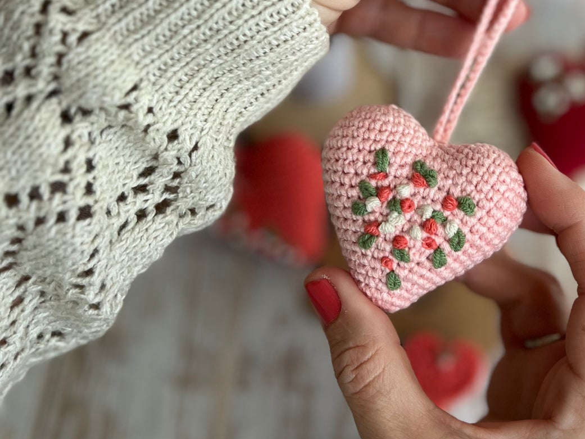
(1) 200 mm: is the red crochet heart in background located at <279, 200> farther than that from the camera?
Solution: yes
(2) depth of the pink hanging cord located at <481, 48>
(Unit: mm)
Solution: 405 mm
(3) between the point at <49, 402> and the ribbed cuff located at <207, 13> which is further from camera
Solution: the point at <49, 402>
(4) In this photo, does the point at <575, 210> lie less than 800 mm from the point the shot was taken from?
Solution: yes
(5) I'm checking: the point at <135, 133> further than 500 mm from the camera?
Solution: no
(6) What is the depth value of the point at <472, 173>? (Unit: mm)
Solution: 339 mm
(7) How distant is the red crochet heart in background located at <279, 200> from the pink hanging cord located at <481, 48>? (Unit: mm)
Solution: 130 mm
(8) What is the direct line distance between the ribbed cuff located at <207, 13> and the point at <472, 173>? (Unit: mm)
Solution: 91 mm
